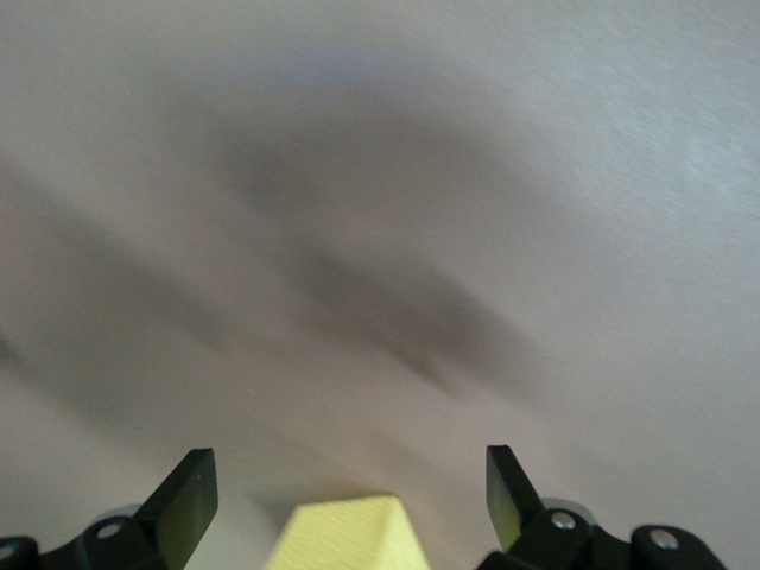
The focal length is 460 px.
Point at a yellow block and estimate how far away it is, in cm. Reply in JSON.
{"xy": [360, 533], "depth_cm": 21.0}
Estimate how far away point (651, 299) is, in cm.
16.9
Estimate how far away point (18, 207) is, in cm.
22.5
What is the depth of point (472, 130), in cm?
16.5
